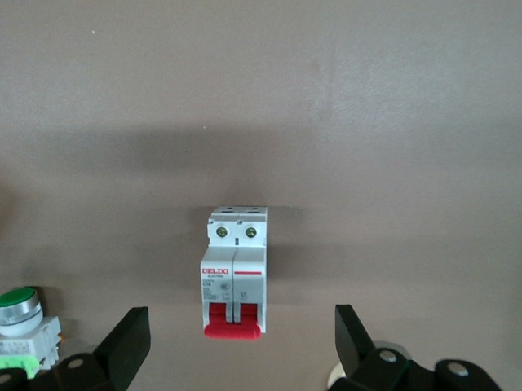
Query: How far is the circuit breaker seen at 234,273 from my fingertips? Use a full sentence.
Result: The circuit breaker seen at 234,273 lies roughly 0.9 inches from the fingertips.
